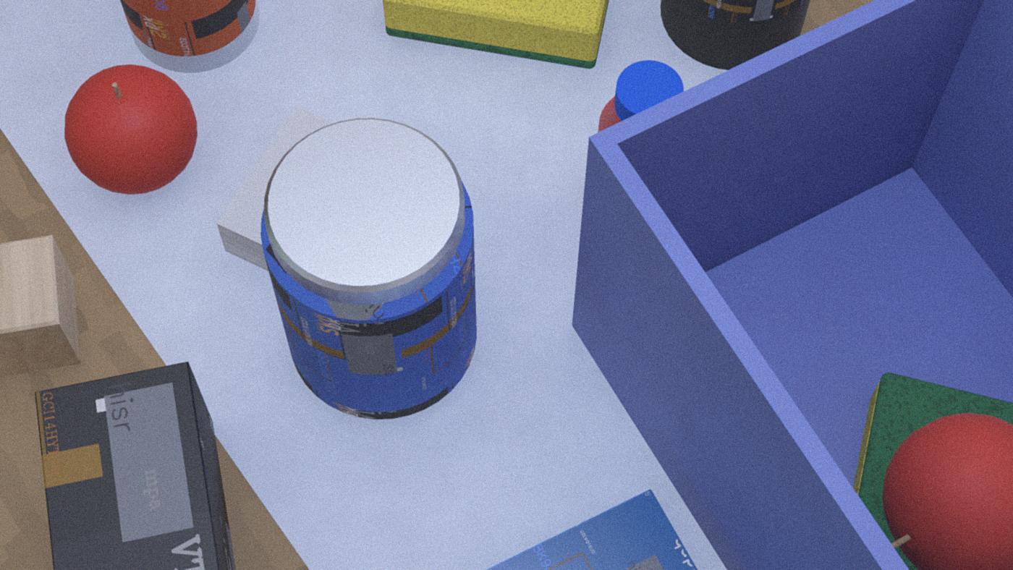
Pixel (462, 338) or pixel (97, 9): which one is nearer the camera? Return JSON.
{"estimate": "pixel (462, 338)"}

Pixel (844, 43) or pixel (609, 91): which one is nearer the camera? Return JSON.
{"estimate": "pixel (844, 43)"}

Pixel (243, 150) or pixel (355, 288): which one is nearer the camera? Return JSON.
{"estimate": "pixel (355, 288)"}

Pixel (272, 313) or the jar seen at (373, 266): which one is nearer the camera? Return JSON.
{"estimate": "jar seen at (373, 266)"}

